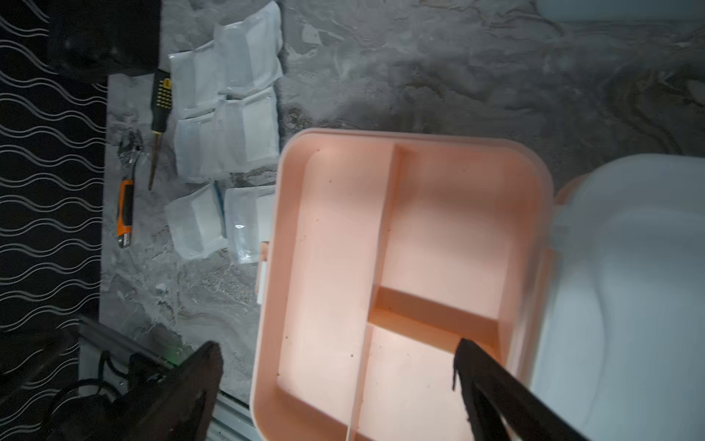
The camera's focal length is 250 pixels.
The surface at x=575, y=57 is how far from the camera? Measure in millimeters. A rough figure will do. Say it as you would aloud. two hundred fourteen millimetres
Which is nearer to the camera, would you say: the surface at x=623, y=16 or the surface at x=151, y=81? the surface at x=623, y=16
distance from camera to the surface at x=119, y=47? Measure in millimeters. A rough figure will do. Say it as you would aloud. three hundred eighty-one millimetres
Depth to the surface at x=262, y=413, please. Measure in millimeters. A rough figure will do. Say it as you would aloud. one hundred ninety-three millimetres
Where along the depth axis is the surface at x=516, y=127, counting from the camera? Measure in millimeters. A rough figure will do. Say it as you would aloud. two hundred thirty millimetres
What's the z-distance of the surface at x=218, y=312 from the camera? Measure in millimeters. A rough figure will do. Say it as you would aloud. three hundred seventy-six millimetres
